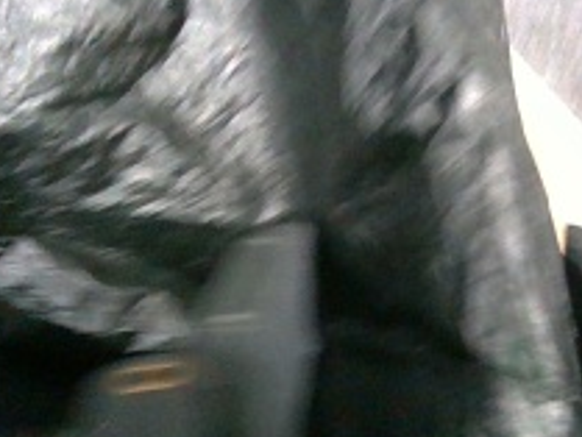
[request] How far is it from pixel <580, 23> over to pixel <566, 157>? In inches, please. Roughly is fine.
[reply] 38
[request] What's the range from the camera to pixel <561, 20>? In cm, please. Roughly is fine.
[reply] 117
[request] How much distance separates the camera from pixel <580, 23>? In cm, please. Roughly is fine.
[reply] 117
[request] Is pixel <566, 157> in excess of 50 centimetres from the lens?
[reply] No.
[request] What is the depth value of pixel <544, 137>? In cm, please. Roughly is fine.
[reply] 38
